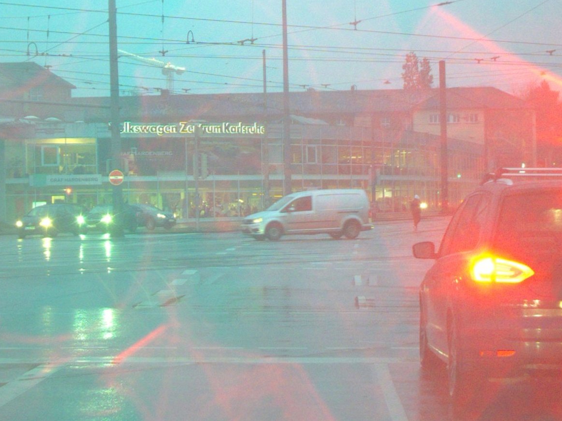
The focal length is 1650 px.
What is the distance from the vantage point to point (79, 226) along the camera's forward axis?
6725cm

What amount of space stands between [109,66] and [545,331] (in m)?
56.5

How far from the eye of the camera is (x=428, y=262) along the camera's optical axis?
1188 cm

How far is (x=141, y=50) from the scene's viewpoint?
6707 centimetres

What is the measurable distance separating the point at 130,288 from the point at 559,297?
56.2m

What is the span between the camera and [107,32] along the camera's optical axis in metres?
67.1

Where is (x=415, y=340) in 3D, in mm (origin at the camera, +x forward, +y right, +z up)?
(12012, 976, -940)

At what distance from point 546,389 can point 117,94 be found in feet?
185

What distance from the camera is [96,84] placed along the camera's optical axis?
67084 mm

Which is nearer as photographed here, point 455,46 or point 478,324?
point 478,324

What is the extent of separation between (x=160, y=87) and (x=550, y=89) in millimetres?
47916

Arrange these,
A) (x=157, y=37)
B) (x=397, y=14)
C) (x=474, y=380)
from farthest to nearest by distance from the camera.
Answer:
(x=157, y=37)
(x=397, y=14)
(x=474, y=380)

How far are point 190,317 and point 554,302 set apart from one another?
56.1 metres

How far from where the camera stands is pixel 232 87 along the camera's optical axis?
6734 cm

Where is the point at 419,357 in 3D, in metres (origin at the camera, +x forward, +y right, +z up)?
(11.90, 0.99, -1.05)

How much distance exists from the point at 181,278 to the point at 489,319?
2203 inches

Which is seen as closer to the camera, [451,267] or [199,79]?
[451,267]

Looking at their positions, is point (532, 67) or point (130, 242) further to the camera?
point (130, 242)

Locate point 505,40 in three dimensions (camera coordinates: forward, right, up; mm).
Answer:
(20299, 2740, 2064)

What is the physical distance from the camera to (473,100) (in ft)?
67.0

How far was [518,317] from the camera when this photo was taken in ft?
38.9

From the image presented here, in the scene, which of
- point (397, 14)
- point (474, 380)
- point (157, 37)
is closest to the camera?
point (474, 380)

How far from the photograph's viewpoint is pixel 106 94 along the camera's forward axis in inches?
2643
